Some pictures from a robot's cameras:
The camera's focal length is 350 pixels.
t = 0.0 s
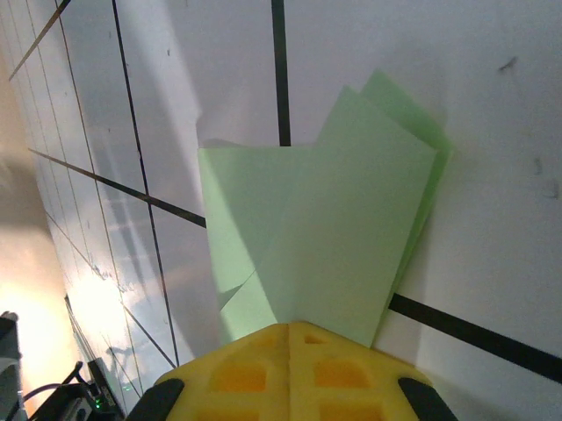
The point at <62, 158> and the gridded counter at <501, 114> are 13.9 inches apart.
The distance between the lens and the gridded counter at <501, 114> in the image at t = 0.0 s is 1.8 inches.
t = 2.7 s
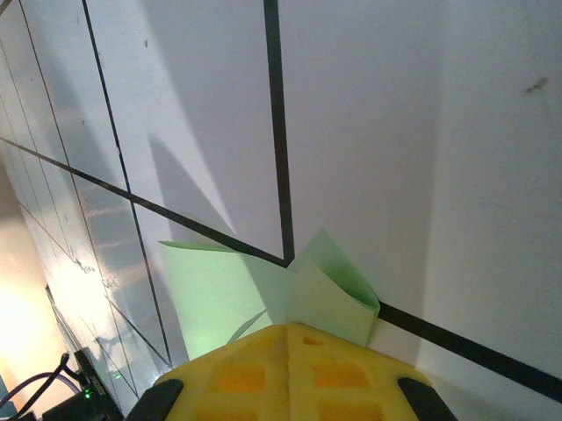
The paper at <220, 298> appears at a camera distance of 4.6 inches.
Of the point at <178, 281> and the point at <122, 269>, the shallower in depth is the point at <178, 281>.
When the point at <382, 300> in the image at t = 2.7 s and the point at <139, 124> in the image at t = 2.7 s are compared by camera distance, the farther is the point at <139, 124> in the image at t = 2.7 s.
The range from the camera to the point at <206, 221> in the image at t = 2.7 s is 4.3 inches.
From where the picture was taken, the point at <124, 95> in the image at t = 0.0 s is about 6.0 inches away.
